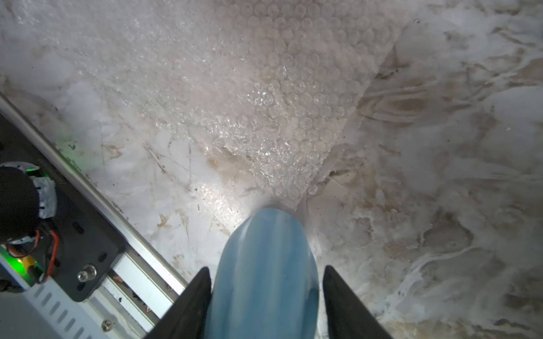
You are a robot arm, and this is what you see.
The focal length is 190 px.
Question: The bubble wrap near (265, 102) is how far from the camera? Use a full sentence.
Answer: The camera is separated from the bubble wrap near (265, 102) by 16.3 cm.

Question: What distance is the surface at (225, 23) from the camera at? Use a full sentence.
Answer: The image puts the surface at (225, 23) at a depth of 16.5 cm.

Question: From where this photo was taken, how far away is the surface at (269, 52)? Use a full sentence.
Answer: The surface at (269, 52) lies at roughly 16.2 cm from the camera.

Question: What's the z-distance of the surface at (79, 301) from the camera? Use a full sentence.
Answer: The distance from the camera to the surface at (79, 301) is 17.4 cm.

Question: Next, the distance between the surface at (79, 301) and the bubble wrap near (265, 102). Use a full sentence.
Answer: The Euclidean distance from the surface at (79, 301) to the bubble wrap near (265, 102) measures 24.0 cm.

